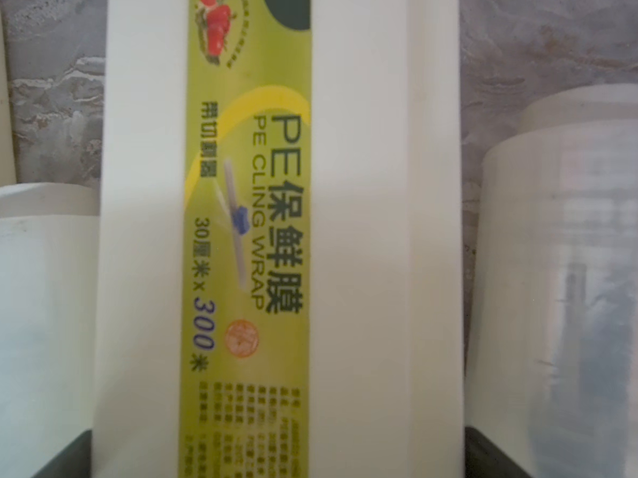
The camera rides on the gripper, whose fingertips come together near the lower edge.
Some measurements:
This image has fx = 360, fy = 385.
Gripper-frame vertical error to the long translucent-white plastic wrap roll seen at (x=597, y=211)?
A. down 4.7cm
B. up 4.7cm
B. up 4.7cm

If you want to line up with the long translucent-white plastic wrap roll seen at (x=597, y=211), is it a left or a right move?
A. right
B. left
A. right

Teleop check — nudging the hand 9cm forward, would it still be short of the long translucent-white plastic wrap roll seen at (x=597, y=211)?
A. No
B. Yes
A. No

